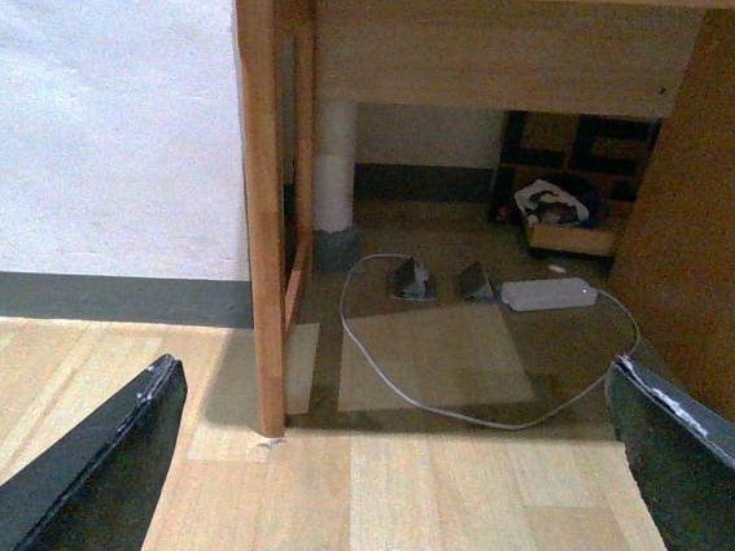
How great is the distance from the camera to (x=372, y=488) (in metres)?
0.690

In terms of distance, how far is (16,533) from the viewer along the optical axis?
0.197ft

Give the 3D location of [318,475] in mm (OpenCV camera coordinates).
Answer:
(-67, 271, 703)

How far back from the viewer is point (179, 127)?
2.662 ft

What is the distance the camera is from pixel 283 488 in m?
0.681

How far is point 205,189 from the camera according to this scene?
0.875 meters

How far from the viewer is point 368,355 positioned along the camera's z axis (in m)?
0.911

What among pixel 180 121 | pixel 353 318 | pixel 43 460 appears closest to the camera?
pixel 43 460

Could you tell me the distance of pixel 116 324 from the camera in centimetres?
95.4

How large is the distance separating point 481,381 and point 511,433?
0.360 feet

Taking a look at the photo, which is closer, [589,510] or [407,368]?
[589,510]

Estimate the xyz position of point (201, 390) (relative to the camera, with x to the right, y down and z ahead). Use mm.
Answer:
(-267, 185, 825)

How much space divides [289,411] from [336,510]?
0.181 meters

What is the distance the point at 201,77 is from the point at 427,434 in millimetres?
632

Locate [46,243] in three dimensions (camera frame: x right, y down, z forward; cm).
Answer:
(-59.6, -6.0, 93.4)

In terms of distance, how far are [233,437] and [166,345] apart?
0.256 metres

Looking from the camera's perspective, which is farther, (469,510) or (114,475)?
(469,510)

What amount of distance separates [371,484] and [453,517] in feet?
0.369

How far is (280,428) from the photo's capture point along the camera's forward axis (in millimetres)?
745

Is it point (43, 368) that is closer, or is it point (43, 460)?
point (43, 460)

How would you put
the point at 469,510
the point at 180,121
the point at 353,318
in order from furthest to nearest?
1. the point at 353,318
2. the point at 180,121
3. the point at 469,510

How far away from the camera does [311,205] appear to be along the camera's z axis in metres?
1.065

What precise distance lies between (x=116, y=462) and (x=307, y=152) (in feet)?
3.125
